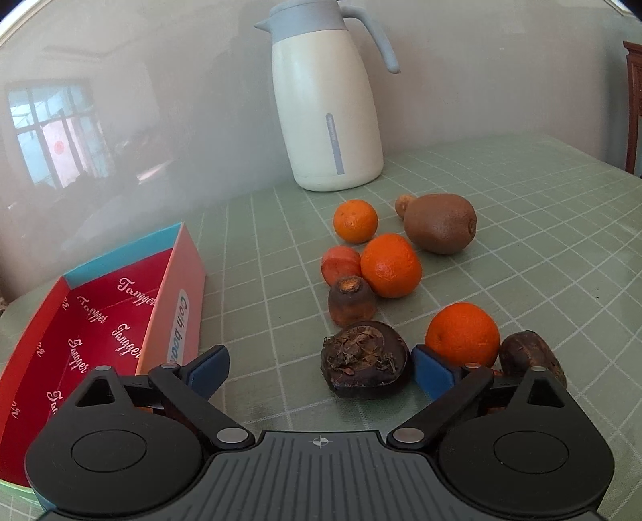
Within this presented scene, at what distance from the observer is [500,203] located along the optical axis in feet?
0.880

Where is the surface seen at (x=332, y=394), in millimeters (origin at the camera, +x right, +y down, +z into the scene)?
(6, 62, 148)

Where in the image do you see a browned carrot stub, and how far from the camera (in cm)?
(352, 299), 17.4 cm

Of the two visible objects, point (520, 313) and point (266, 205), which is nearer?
point (520, 313)

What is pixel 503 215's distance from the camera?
0.249 metres

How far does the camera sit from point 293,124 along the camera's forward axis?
326mm

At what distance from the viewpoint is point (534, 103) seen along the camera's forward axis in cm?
45.6

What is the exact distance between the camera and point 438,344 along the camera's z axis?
13.0 cm

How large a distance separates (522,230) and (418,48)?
14.67 inches

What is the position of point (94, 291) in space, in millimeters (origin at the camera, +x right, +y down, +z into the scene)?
(-237, 15, 250)

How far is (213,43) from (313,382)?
456mm

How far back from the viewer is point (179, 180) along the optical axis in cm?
41.9

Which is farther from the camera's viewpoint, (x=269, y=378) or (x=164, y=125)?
(x=164, y=125)

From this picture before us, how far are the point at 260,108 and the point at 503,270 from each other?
1.277ft

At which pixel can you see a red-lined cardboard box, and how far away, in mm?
(100, 324), 241 mm

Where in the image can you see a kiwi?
[439, 222]

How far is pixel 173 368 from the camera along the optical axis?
9.3 centimetres

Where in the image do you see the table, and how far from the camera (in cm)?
(521,249), 20.5 cm

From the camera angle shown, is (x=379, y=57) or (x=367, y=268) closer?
(x=367, y=268)

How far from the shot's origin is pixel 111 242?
435 mm

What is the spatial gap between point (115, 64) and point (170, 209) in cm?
27.2

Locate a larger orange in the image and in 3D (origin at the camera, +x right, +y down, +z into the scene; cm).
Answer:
(391, 265), at (4.2, -0.7, 17.6)

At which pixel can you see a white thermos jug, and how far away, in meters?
(325, 108), 0.304 meters
